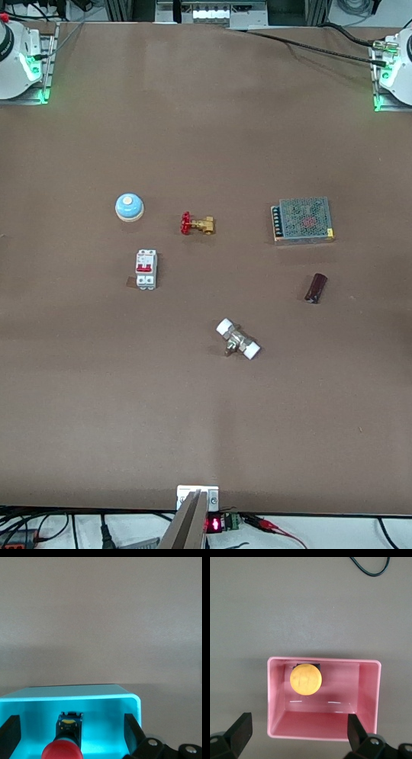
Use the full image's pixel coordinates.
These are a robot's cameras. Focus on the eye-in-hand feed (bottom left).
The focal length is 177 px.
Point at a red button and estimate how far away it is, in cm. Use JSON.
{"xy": [63, 752], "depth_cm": 15.4}
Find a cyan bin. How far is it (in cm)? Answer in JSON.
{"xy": [62, 697], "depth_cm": 16.6}
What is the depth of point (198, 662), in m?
0.23
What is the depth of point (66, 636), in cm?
22.9
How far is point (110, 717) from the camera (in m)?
0.23
